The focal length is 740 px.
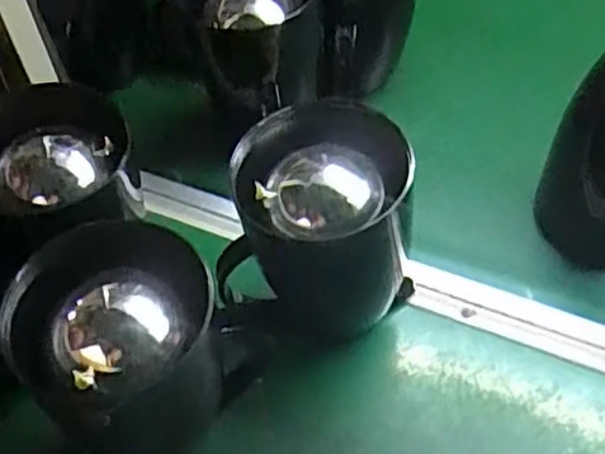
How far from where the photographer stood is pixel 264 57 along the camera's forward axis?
2.319ft

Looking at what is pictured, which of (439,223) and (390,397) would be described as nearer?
(390,397)

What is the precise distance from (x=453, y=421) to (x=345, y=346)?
0.107 meters

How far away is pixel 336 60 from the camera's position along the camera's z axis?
74.2cm

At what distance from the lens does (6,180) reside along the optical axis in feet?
1.836

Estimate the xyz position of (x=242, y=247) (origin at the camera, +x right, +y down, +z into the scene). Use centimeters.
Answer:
(-4.7, 1.6, 58.5)

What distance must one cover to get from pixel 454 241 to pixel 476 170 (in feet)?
0.279

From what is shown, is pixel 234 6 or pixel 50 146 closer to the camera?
pixel 50 146

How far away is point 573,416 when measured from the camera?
598 mm

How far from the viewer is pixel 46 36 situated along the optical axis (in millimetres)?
696

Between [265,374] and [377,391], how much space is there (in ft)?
0.302

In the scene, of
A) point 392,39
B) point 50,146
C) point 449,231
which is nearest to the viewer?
point 50,146

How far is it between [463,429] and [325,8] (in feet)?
1.270

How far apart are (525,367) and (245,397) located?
238 mm

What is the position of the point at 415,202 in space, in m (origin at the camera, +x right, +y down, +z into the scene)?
(0.110, -0.024, 0.725)

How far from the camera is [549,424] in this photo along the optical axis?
1.948 ft

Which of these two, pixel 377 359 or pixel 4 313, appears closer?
pixel 4 313

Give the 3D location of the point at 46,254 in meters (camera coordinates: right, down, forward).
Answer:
(-0.169, 0.018, 0.495)

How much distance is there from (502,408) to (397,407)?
8.8 cm

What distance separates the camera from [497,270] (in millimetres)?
704

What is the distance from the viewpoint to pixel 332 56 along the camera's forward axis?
0.733 metres

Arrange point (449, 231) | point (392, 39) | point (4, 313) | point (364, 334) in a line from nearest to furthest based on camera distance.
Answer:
point (4, 313) < point (364, 334) < point (449, 231) < point (392, 39)

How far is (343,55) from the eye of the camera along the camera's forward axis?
2.447 ft
